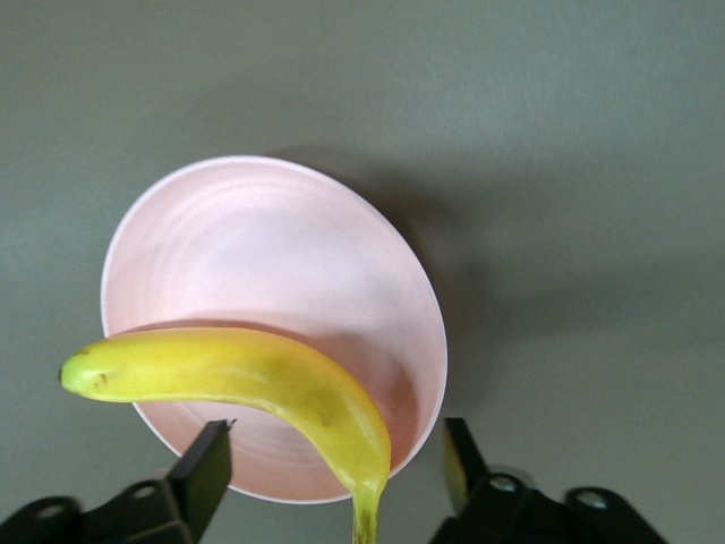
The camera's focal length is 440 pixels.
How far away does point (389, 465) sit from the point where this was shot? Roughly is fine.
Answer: approx. 0.23 m
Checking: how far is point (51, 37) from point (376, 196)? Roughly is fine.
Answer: approx. 0.20 m
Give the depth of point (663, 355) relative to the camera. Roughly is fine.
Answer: approx. 0.21 m
